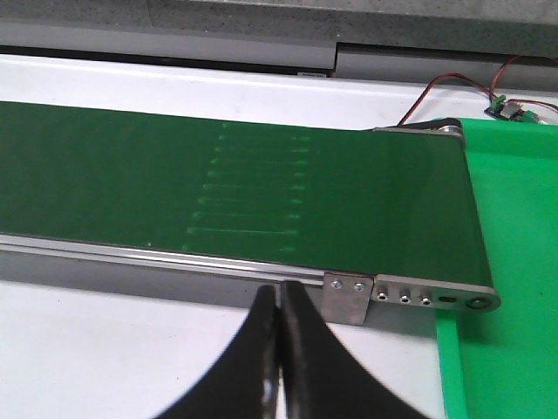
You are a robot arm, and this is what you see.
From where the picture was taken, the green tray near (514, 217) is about 15.7 inches away.
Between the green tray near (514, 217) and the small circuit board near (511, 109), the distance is 5.9 inches.
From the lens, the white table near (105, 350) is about 12.8 inches away.
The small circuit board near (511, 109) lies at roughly 19.0 inches from the camera.
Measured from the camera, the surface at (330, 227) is 12.3 inches away.
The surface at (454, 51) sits 20.2 inches from the camera.
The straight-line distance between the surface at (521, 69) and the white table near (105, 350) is 20.7 inches.
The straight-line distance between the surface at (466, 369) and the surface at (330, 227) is 5.5 inches.
